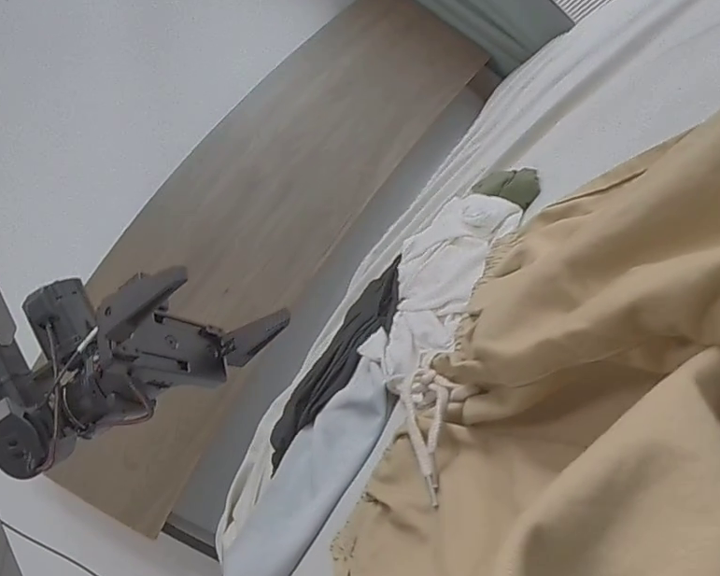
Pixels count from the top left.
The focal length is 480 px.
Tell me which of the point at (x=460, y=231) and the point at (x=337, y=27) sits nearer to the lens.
The point at (x=460, y=231) is closer to the camera.
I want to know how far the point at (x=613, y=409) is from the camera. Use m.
I'd say 0.179 meters.
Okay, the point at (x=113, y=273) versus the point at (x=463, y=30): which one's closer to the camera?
Going with the point at (x=113, y=273).
